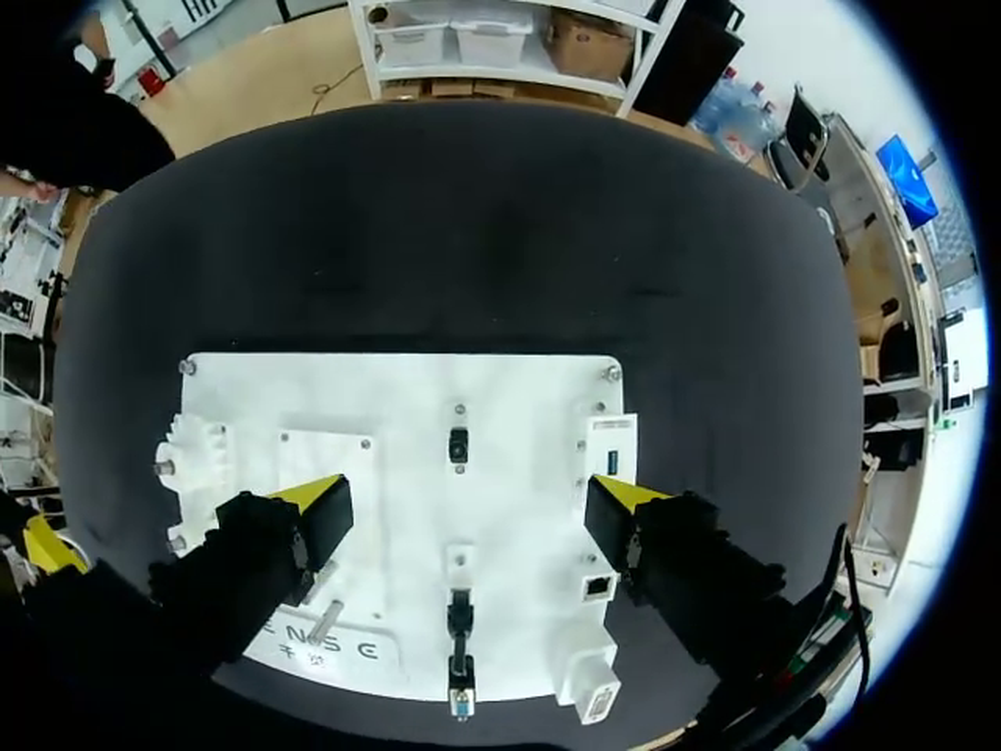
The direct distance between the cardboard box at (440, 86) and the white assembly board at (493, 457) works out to 56.8 in.
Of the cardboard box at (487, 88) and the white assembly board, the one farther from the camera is the cardboard box.
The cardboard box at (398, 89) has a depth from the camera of 38.6 in.
